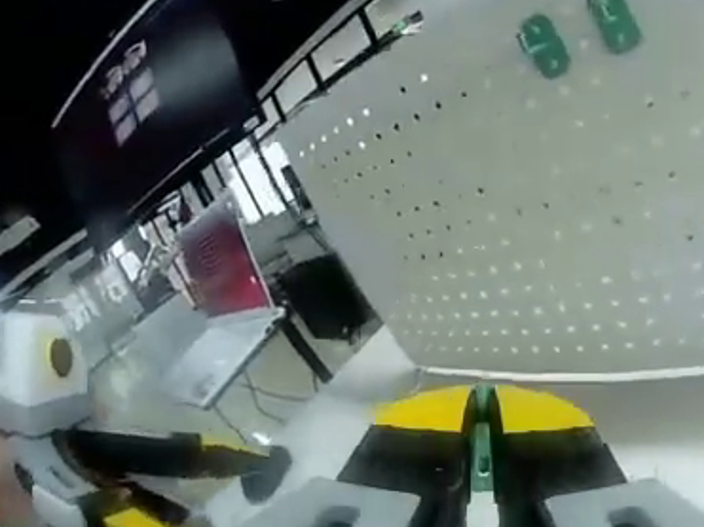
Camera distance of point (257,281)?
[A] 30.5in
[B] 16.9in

A

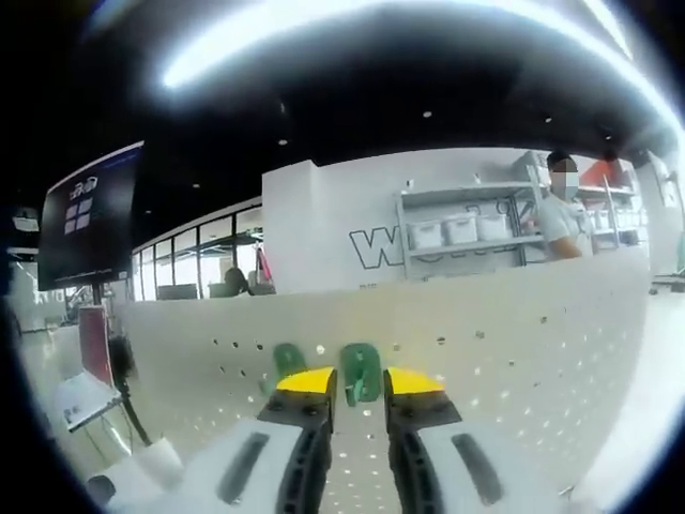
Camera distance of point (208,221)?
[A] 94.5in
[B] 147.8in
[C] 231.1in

B

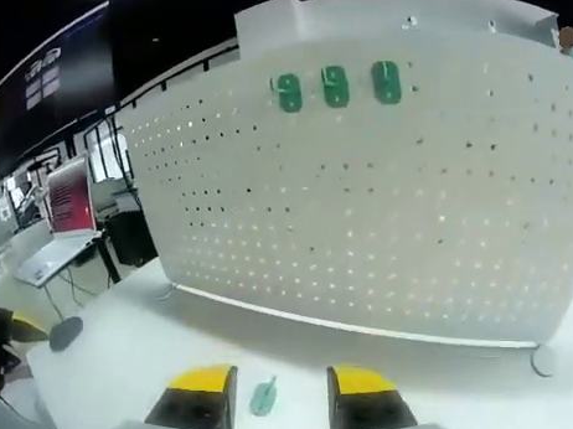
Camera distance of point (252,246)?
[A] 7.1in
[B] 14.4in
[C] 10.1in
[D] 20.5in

B

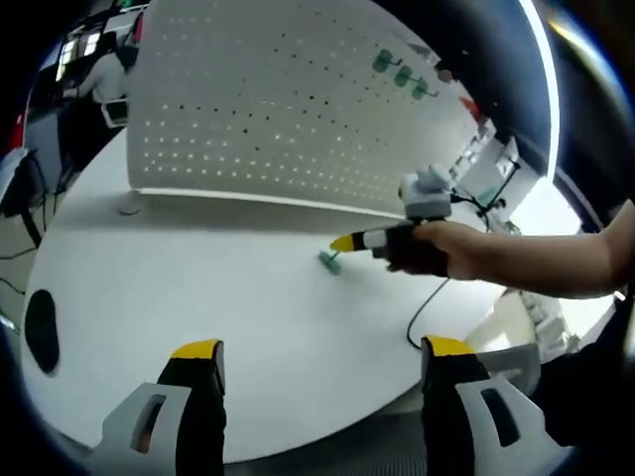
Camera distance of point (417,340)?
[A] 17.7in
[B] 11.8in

B

